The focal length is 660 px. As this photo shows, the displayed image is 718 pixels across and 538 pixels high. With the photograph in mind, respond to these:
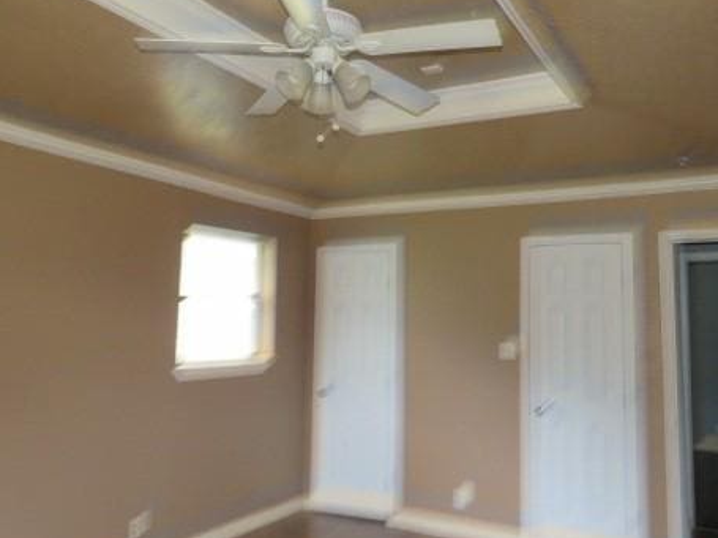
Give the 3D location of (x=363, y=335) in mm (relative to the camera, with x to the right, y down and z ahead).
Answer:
(40, 517, 5191)

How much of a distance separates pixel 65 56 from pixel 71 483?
7.21ft

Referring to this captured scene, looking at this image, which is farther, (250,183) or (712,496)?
(712,496)

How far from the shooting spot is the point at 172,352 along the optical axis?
4.20 metres

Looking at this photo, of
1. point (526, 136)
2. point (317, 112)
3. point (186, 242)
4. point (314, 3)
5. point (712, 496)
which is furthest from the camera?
point (712, 496)

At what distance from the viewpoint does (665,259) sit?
163 inches

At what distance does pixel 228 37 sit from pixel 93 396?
211cm

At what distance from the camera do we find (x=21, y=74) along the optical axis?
285 cm

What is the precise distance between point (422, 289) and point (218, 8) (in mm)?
2798

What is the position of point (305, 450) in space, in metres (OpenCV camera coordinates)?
(-0.43, 1.45, 5.33)

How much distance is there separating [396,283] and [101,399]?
225cm

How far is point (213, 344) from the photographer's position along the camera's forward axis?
466cm

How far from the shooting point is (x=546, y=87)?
3.32 m

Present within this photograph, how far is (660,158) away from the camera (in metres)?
3.82

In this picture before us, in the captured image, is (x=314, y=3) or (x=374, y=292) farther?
(x=374, y=292)

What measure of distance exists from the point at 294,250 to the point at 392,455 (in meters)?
1.77

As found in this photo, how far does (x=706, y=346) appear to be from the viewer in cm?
633

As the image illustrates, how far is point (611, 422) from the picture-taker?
4.19 metres

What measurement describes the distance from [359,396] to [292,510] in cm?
100

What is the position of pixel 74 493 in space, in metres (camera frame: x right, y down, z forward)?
(-1.51, 1.19, 3.59)

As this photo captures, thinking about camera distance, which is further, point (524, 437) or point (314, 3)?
point (524, 437)

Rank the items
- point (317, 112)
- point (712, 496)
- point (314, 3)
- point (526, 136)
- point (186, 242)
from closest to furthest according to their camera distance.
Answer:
point (314, 3) → point (317, 112) → point (526, 136) → point (186, 242) → point (712, 496)

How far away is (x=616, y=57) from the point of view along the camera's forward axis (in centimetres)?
259
